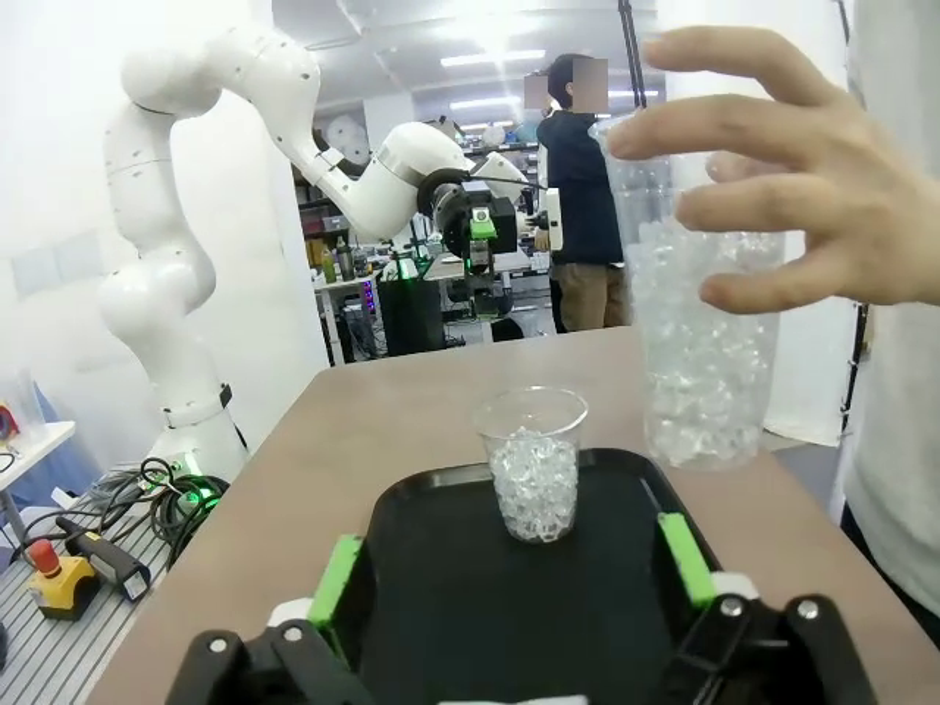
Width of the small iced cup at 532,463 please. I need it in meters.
0.067 m
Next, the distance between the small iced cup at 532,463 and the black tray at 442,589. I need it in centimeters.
11.2 cm
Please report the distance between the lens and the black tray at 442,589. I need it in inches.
14.2 in
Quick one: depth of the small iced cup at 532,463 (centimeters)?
37.9 cm
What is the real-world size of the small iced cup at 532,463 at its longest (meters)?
0.122 m
